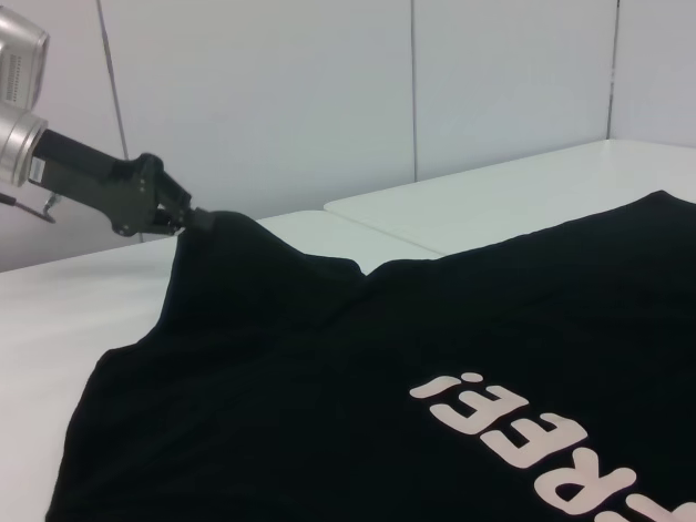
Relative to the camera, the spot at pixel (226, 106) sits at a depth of 31.9 inches.
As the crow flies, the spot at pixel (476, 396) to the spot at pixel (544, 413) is 1.6 inches.
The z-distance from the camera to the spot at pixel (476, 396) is 16.1 inches.
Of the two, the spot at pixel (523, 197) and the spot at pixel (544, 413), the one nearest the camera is the spot at pixel (544, 413).
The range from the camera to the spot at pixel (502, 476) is 13.2 inches.
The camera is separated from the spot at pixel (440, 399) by 16.0 inches.
